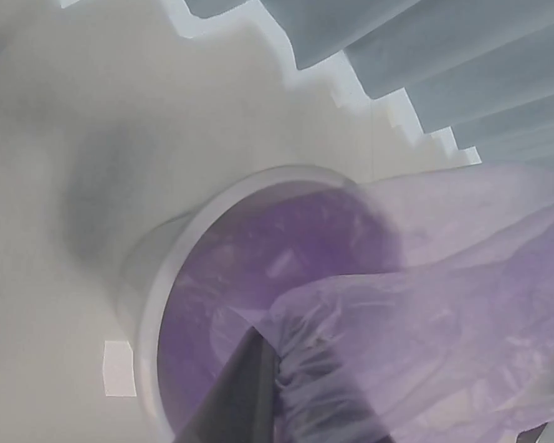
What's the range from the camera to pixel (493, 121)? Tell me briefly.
From the lens, pixel (493, 121) is about 710 millimeters away.
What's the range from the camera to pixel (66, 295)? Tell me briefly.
From the lens, pixel (66, 295) is about 323 millimeters away.
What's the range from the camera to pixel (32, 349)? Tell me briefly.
From the lens, pixel (32, 349) is about 297 millimeters away.
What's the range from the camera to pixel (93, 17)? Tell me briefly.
From the lens, pixel (93, 17) is about 335 millimeters away.
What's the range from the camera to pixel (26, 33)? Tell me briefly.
From the lens, pixel (26, 33) is about 287 millimeters away.
